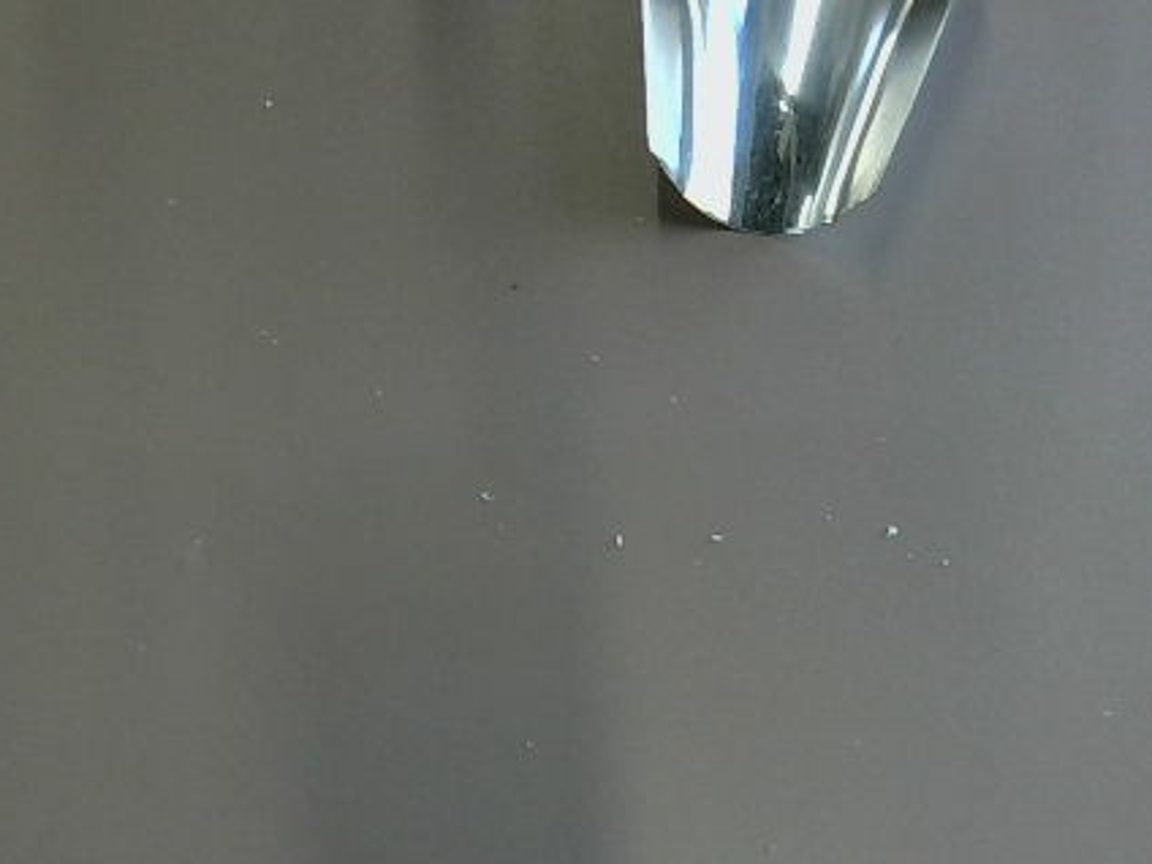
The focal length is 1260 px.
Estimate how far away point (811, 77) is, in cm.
36.1
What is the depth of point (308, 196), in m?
0.388
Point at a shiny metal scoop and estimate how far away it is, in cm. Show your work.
Position in the image: (802, 17)
Endpoints: (642, 29), (944, 29)
Span in pixels = 944 − 642 = 302 px
True span ≈ 8.5 cm
Distance = focal length × true span ÷ span in pixels = 1260 × 8.5 ÷ 302 = 35.5 cm
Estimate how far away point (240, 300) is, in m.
0.387
